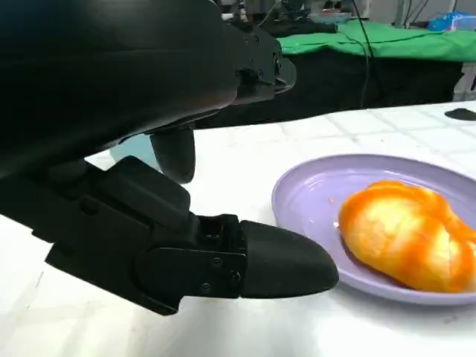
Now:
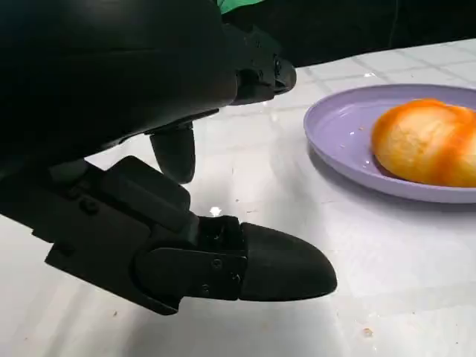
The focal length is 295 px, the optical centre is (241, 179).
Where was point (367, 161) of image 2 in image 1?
[336, 243]
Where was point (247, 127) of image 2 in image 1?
[216, 191]
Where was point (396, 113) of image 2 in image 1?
[362, 198]
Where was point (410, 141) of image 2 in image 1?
[376, 232]
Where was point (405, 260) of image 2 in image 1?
out of view
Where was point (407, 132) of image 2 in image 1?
[373, 221]
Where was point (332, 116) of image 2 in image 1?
[302, 185]
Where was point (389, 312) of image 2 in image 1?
out of view
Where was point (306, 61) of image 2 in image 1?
[284, 113]
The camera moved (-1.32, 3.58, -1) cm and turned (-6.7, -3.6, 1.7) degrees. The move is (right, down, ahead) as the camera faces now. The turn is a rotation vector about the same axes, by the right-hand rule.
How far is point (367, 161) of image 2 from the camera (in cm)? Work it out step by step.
In image 1: (336, 243)
Lens distortion: small
With the camera's turn undone = (336, 243) rotated by (6.7, 3.6, -1.7) degrees = (356, 206)
Disparity in y = 206 - 161 = 45 px
Pixels from centre = 206 - 179 = 27 px
Depth = (focal length · move down - pixels from centre · move ahead) / disparity = (295 · 3.58 - 27 · (-1)) / 45 = (1056.1 - (-27)) / 45 = 1083.1 / 45 = 24.1 cm
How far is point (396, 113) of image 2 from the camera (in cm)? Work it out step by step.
In image 1: (362, 198)
Lens distortion: small
With the camera's turn undone = (362, 198) rotated by (6.7, 3.6, -1.7) degrees = (384, 160)
Disparity in y = 160 - 113 = 47 px
Pixels from centre = 160 - 179 = -19 px
Depth = (focal length · move down - pixels from centre · move ahead) / disparity = (295 · 3.58 - (-19) · (-1)) / 47 = (1056.1 - 19) / 47 = 1037.1 / 47 = 22.1 cm
